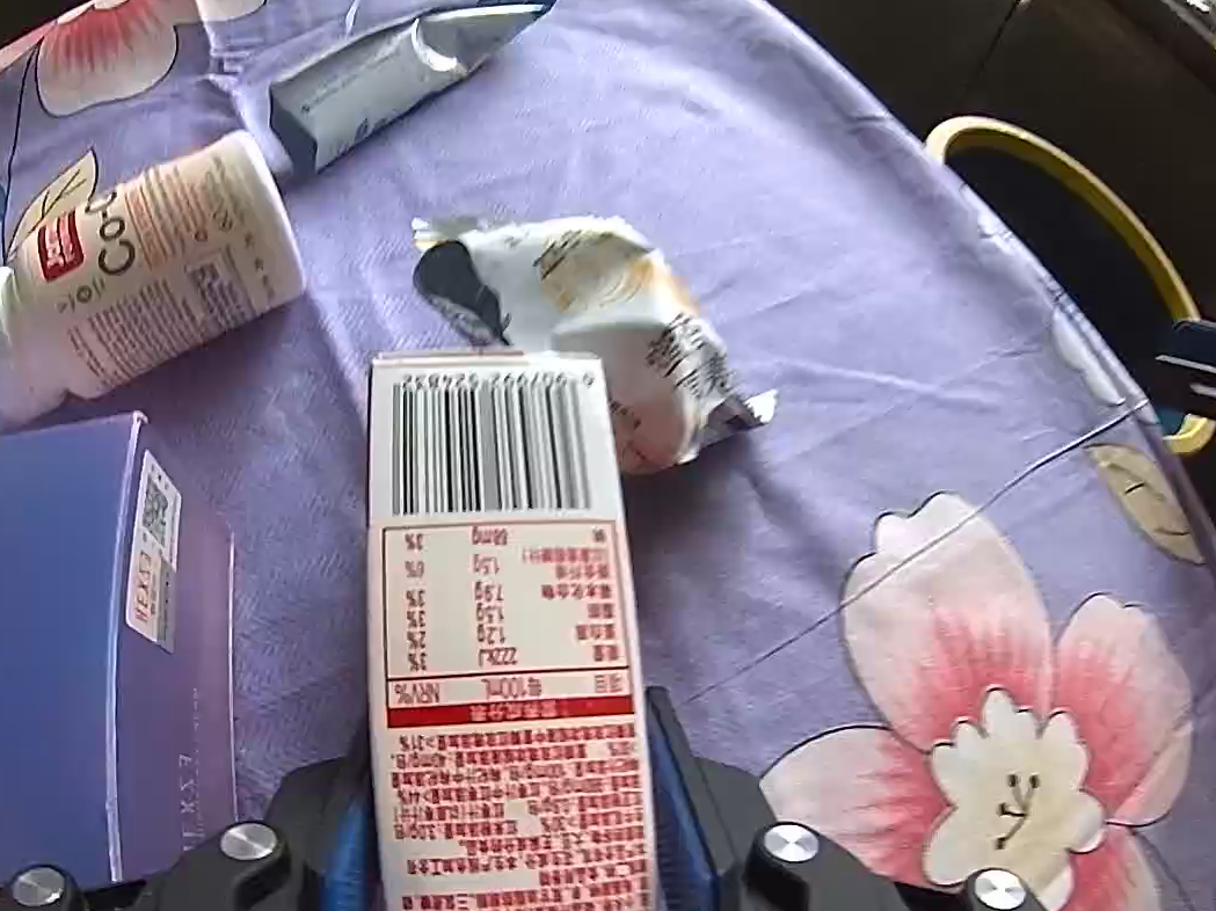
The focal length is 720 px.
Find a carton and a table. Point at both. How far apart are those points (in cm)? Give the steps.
Carton: at (512, 680), depth ≈ 9.2 cm
Table: at (930, 263), depth ≈ 19.6 cm
Gap in the image plane ≈ 17.5 cm
Depth gap = 19.6 − 9.2 = 10.4 cm
Straight-line distance = √(gap in the image plane² + depth gap²) = √(17.5² + 10.4²) = 20.4 cm
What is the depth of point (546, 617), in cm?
9.4
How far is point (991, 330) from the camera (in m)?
0.19
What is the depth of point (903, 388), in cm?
17.8
